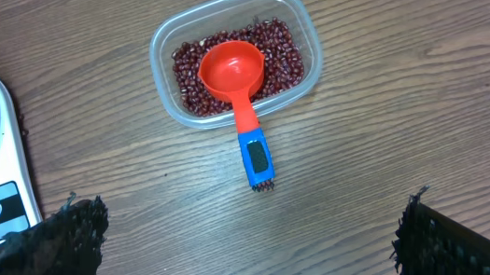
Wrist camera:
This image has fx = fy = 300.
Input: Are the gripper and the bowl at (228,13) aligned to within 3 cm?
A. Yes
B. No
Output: B
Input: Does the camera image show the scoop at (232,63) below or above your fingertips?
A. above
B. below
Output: A
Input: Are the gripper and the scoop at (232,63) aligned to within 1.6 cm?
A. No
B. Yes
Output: A
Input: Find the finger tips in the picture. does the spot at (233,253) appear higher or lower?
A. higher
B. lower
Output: B
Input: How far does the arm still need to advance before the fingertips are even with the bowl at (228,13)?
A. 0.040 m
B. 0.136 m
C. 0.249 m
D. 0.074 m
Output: C
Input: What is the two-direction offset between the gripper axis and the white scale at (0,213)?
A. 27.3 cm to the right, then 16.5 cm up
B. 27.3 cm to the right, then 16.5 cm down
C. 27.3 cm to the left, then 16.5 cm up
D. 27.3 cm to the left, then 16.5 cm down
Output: D
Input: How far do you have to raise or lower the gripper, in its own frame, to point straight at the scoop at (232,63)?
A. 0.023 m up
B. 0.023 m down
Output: B
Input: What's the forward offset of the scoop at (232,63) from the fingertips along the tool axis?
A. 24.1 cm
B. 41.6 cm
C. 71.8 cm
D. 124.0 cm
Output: A
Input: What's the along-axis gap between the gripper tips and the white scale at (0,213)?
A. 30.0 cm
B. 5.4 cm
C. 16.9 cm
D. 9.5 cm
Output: C
